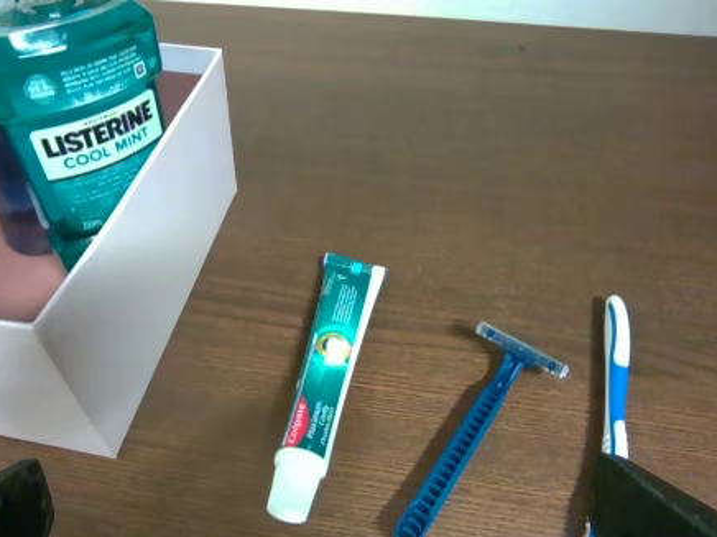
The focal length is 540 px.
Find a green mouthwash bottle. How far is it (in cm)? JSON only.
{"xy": [60, 56], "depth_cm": 20.5}
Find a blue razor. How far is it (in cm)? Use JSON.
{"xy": [525, 355], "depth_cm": 25.2}
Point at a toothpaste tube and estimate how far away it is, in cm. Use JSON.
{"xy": [352, 279], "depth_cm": 28.3}
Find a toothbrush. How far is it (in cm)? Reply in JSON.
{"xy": [615, 314], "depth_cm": 26.9}
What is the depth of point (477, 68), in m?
0.474
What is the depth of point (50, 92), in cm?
21.0
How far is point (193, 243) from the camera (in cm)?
28.1
